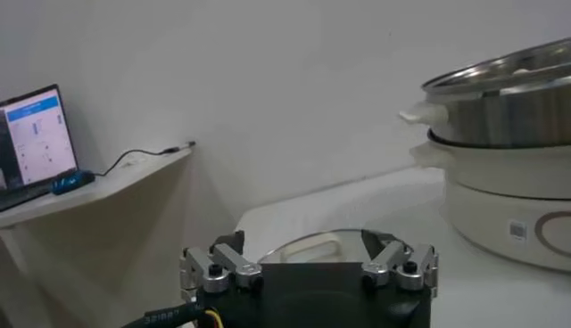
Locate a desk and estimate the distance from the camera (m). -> (375, 205), 0.605 metres
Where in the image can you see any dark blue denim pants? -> I can't tell, because I don't see any dark blue denim pants.
